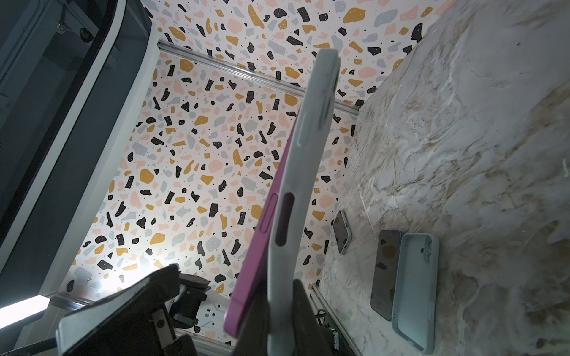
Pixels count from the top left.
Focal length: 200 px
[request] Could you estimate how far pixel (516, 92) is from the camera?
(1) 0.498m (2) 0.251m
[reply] 2
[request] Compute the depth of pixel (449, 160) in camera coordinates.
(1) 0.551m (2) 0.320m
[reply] 2
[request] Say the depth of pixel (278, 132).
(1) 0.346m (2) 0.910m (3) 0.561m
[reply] 2
